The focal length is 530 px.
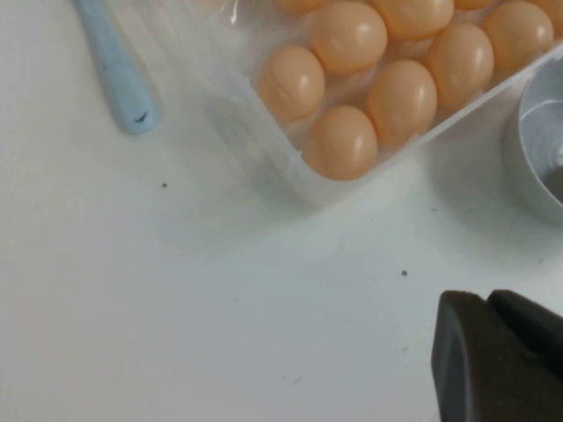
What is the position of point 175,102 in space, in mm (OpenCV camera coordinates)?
(-75, -79, 373)

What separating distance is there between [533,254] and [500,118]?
9.7cm

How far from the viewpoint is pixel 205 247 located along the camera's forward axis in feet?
1.147

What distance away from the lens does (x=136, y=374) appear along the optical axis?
331 mm

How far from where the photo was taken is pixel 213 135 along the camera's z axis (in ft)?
1.209

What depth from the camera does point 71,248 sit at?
348 millimetres

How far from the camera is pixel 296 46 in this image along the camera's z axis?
337mm

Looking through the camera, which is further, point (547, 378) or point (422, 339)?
point (422, 339)

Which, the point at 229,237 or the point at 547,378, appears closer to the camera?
the point at 547,378

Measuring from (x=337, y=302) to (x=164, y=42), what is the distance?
221mm

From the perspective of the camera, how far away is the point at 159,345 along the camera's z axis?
1.098ft

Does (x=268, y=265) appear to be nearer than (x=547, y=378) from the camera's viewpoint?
No

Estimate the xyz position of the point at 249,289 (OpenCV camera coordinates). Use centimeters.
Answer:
(-2.2, 4.7, 34.4)

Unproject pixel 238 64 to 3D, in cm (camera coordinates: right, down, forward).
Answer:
(-3.0, -10.3, 36.5)

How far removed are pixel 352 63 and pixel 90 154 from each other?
7.22 inches

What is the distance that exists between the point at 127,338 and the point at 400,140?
0.686 feet

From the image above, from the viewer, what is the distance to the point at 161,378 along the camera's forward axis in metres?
0.330

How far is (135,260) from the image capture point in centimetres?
34.7

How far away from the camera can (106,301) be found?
13.40 inches

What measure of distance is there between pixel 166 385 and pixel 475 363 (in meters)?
0.279

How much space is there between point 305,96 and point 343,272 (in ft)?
0.376
